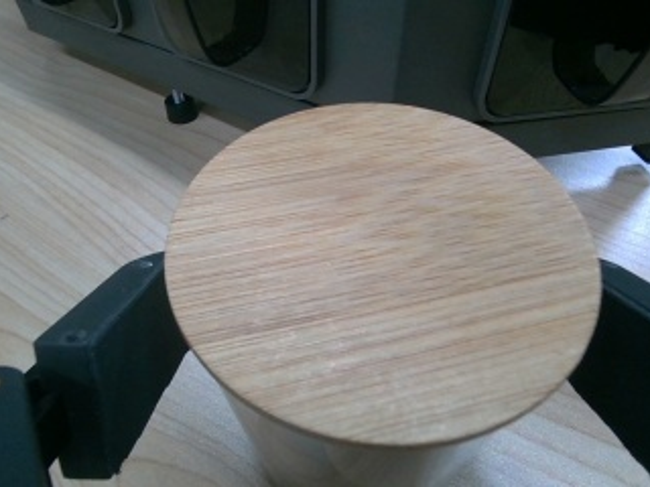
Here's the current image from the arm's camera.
Between pixel 545,201 and pixel 287,41, the one that comes first in depth is pixel 545,201.
Pixel 464,201 has a depth from the camera of 6 cm.
In terms of distance to the camera, between pixel 92,29 and pixel 273,53 the larger belongs to pixel 92,29.
